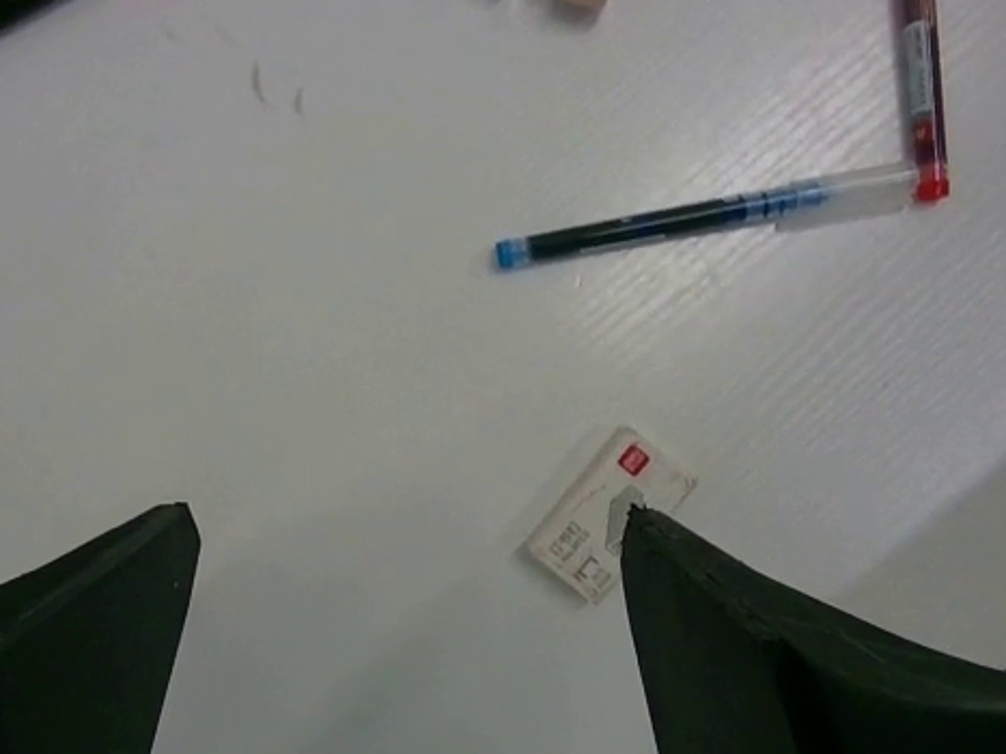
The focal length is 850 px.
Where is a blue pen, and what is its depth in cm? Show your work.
Position in the image: (884, 188)
Endpoints: (496, 250), (914, 185)
Apparent size = √((914 − 496)² + (250 − 185)²) = 423 px
True size ≈ 14.3 cm
Depth = focal length × true size ÷ apparent size = 850 × 14.3 ÷ 423 = 28.7 cm
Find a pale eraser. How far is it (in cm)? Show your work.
Position in the image: (576, 541)
Endpoints: (558, 578), (660, 452)
Apparent size = √((660 − 558)² + (578 − 452)²) = 162 px
True size ≈ 5.7 cm
Depth = focal length × true size ÷ apparent size = 850 × 5.7 ÷ 162 = 29.9 cm
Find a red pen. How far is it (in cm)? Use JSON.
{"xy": [927, 156], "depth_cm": 28.1}
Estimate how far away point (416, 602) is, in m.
0.304
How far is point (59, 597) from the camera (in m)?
0.101
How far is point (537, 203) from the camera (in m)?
0.297
